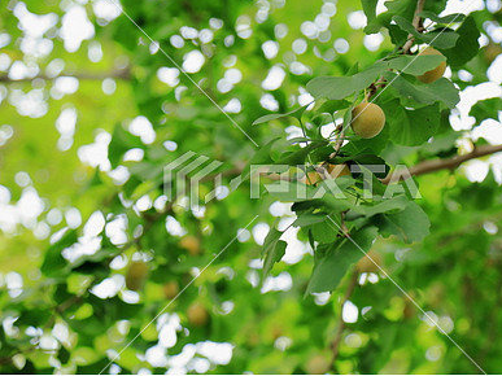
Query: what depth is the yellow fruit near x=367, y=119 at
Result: The camera is 66.7 cm from the yellow fruit near x=367, y=119.
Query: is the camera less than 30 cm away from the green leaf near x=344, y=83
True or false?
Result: false
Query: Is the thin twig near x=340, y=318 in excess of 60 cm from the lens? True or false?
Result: true
